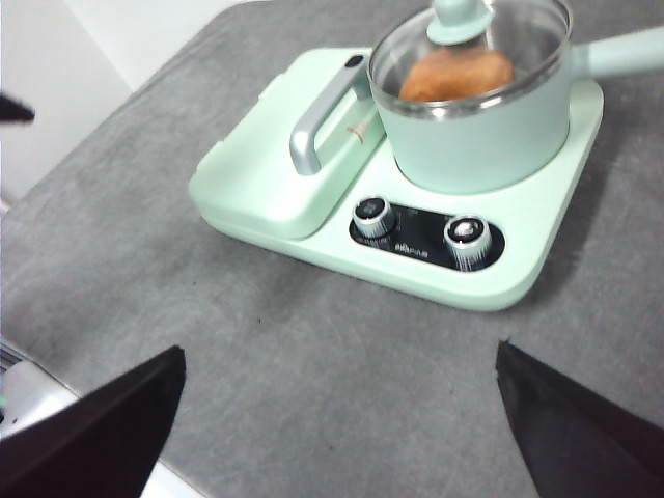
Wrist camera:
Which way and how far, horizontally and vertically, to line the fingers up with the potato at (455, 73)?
right 8.8 cm and up 6.7 cm
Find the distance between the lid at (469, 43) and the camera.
35.8 cm
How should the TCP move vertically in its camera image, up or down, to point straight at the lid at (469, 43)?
up
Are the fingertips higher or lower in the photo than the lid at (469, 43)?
lower
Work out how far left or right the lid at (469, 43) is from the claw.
right 9.8 cm
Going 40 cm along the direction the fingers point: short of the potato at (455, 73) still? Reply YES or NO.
NO
